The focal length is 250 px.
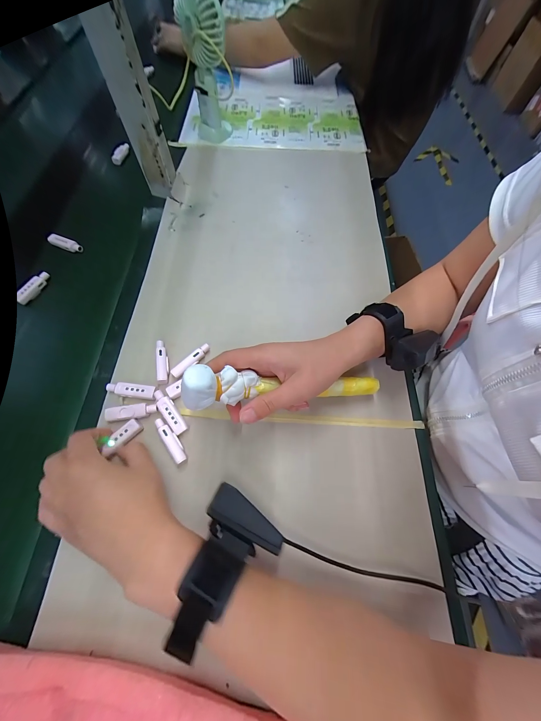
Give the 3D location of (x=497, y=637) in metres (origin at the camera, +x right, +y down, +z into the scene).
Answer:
(0.485, 0.591, 0.542)

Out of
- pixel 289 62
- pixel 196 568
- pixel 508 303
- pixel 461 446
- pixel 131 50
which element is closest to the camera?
pixel 196 568

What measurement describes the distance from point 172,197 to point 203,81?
22.7 cm

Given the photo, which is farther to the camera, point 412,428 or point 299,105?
point 299,105

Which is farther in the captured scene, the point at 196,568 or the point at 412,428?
the point at 412,428

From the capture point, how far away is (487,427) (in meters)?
0.255

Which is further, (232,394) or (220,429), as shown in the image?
(220,429)

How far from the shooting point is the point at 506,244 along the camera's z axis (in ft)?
0.733

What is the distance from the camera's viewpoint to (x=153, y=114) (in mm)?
353

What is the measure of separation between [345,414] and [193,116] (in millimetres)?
652

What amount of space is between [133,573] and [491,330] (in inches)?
12.86

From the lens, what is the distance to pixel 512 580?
294 mm

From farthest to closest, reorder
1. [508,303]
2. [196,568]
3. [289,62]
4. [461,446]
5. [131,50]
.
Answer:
1. [289,62]
2. [131,50]
3. [461,446]
4. [508,303]
5. [196,568]

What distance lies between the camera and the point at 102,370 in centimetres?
32.0

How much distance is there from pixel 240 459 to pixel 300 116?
0.749 meters

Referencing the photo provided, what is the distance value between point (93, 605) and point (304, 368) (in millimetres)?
298

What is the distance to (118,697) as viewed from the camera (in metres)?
0.188

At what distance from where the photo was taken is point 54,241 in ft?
1.341

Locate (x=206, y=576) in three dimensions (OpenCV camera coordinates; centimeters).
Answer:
(-4.4, 14.8, 17.4)

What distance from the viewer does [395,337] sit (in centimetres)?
28.2

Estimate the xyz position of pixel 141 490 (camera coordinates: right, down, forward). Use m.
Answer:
(-0.107, 0.107, 0.210)

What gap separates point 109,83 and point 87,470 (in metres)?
0.443

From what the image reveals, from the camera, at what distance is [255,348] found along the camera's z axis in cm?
24.9
